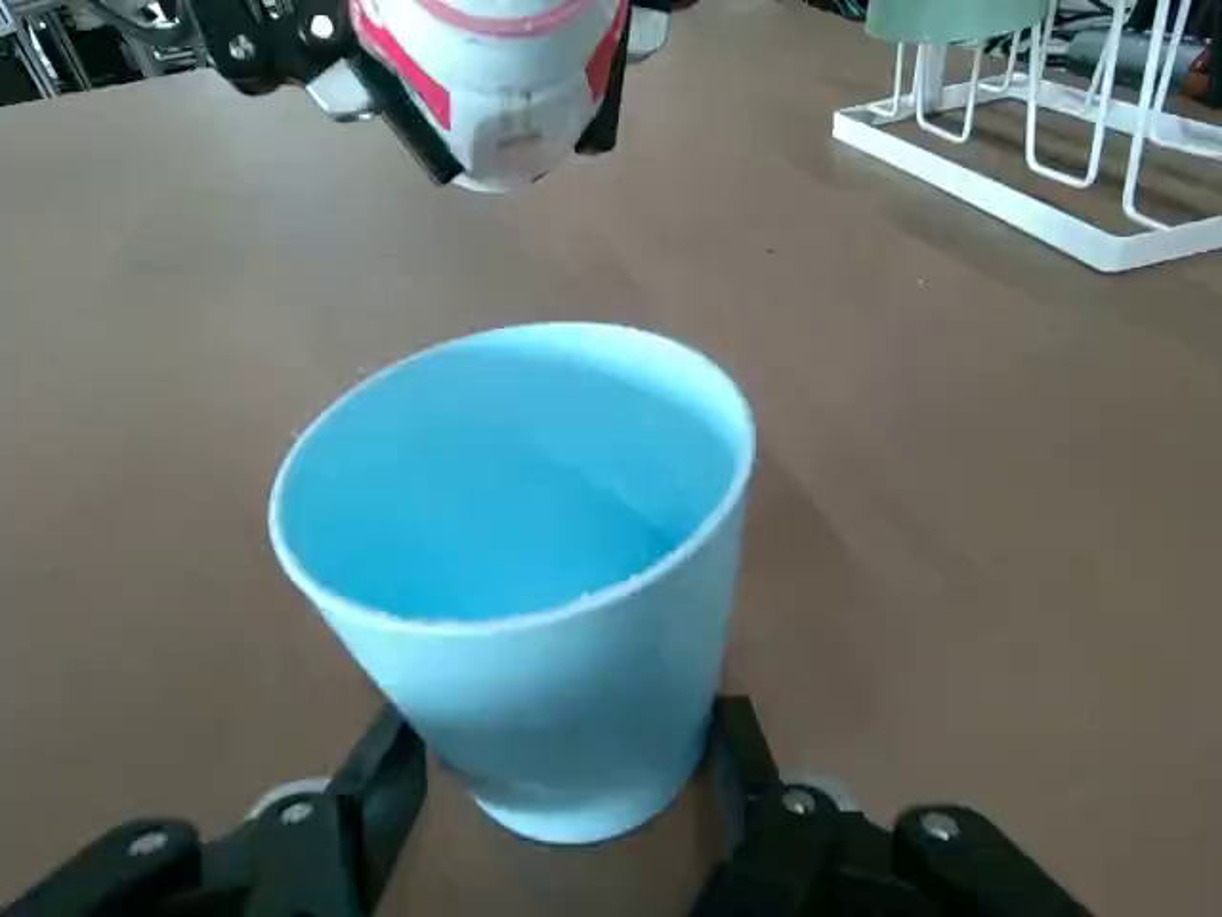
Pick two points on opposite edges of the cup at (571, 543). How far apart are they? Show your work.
True size: about 7.3 cm
Opposite edges: (390, 699), (744, 396)
Size in the image = sqrt((744 - 390)^2 + (699 - 396)^2) = 466 px
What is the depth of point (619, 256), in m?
0.366
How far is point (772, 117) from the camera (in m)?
0.516
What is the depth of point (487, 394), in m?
0.149
